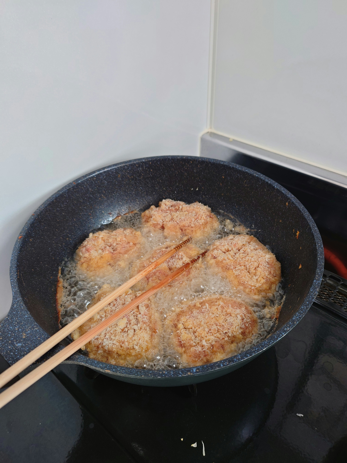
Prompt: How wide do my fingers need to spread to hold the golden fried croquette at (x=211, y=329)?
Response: roughly 8.3 cm

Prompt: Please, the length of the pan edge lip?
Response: roughly 24.3 cm

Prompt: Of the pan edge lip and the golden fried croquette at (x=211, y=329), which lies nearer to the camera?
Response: the pan edge lip

